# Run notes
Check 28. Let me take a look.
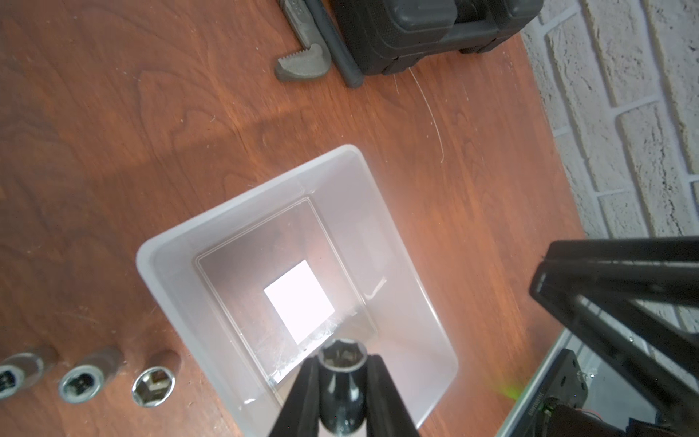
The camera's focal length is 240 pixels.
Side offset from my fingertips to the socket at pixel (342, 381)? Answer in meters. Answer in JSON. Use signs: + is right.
{"right_m": -0.001}
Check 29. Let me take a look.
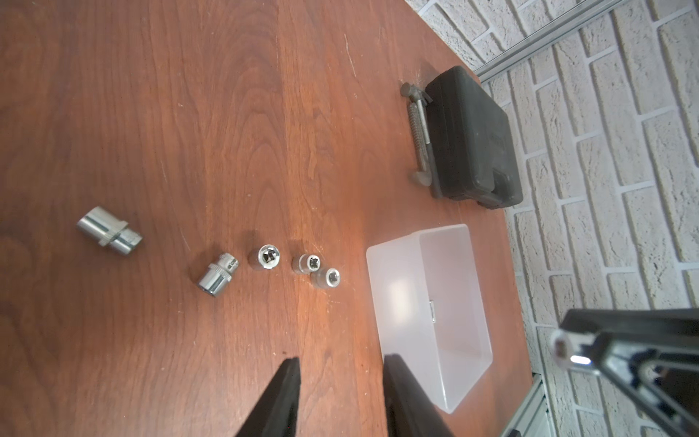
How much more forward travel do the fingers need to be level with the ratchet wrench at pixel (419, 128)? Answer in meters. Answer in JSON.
{"value_m": 0.339}
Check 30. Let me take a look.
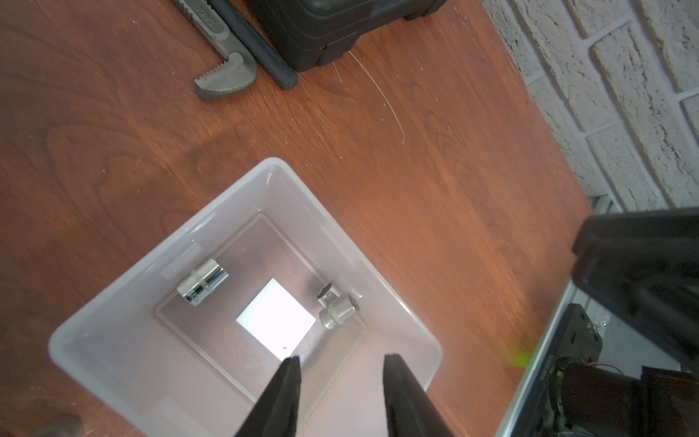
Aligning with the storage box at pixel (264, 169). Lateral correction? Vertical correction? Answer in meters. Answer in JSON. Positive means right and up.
{"right_m": -0.040, "up_m": 0.055}
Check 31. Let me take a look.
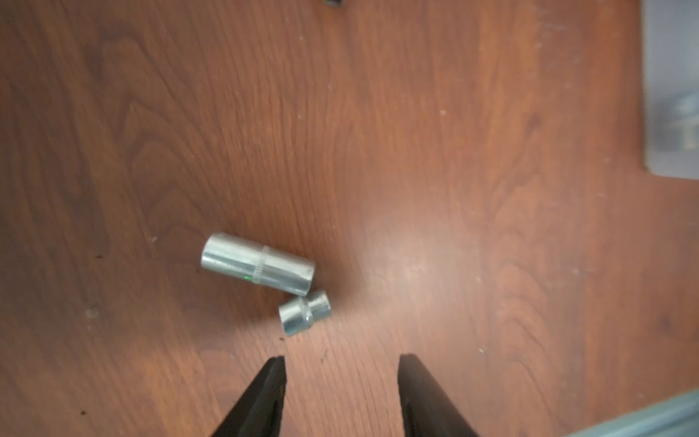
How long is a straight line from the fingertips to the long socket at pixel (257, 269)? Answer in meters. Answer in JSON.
{"value_m": 0.051}
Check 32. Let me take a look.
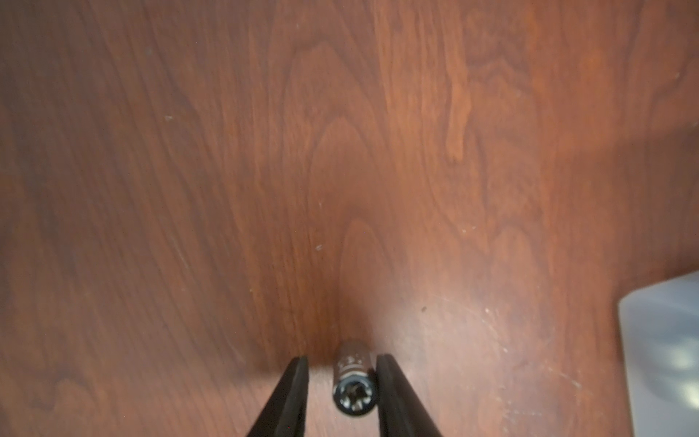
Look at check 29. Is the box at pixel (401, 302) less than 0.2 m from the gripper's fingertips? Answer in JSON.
{"value": true}
